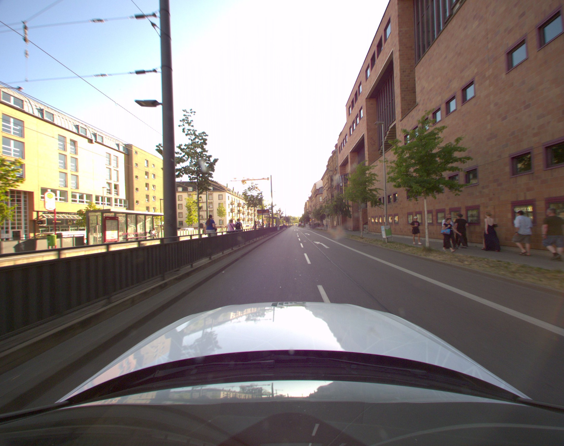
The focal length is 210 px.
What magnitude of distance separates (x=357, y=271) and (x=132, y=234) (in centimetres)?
2125

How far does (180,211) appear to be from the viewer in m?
79.1

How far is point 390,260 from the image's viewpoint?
8.85m

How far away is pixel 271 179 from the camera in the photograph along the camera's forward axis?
1416 inches

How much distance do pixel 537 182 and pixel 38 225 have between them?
48.9 metres

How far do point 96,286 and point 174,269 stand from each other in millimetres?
2172

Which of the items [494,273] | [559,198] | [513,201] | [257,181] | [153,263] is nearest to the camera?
[153,263]

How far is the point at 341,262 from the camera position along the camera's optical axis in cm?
845

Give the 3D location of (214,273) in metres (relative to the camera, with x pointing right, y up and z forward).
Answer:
(-2.15, -1.53, 6.35)

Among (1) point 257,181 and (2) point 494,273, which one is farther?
(1) point 257,181

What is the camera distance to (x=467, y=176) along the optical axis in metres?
11.4

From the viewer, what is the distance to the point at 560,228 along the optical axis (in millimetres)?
7032

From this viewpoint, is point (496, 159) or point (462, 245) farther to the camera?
point (462, 245)

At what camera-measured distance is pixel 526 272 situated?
5888 mm

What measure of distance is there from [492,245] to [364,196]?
426 inches

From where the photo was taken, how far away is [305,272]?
681 centimetres

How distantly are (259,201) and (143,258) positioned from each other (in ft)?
57.3

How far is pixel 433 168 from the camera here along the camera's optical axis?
32.1 ft

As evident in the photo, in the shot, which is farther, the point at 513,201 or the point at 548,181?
the point at 513,201

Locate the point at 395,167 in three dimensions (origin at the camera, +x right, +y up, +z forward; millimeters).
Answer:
(5985, 2957, 11573)

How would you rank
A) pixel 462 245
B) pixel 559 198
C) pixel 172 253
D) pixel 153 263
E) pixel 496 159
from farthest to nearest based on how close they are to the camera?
pixel 462 245 > pixel 496 159 > pixel 559 198 > pixel 172 253 > pixel 153 263

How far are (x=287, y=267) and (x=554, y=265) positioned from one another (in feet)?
26.4

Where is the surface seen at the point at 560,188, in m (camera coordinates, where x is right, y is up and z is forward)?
(9.51, 1.13, 7.32)
